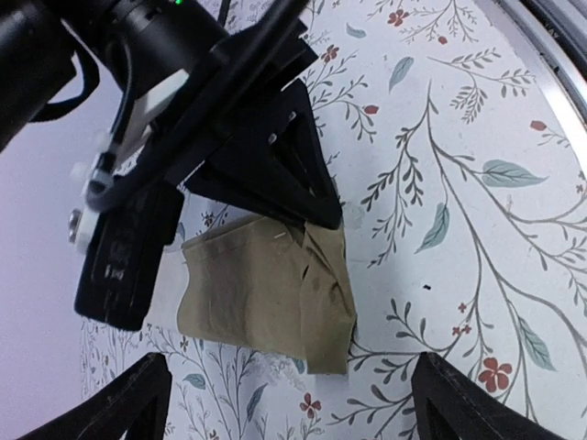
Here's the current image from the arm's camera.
[INFO] the tan cloth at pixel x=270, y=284 L/R of the jaws: left
[INFO] the tan cloth forward distance from tips along the gripper's axis: 9.4 centimeters
